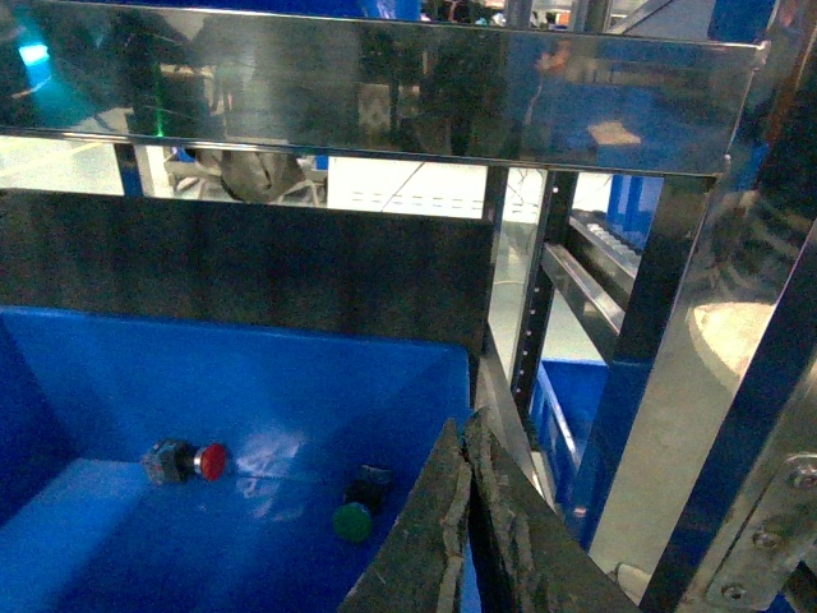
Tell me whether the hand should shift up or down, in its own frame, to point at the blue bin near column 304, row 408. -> down
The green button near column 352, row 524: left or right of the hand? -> left
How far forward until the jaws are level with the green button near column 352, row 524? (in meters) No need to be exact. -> roughly 0.22 meters
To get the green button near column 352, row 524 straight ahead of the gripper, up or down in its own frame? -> down
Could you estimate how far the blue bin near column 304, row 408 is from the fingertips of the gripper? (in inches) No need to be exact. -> roughly 17 inches
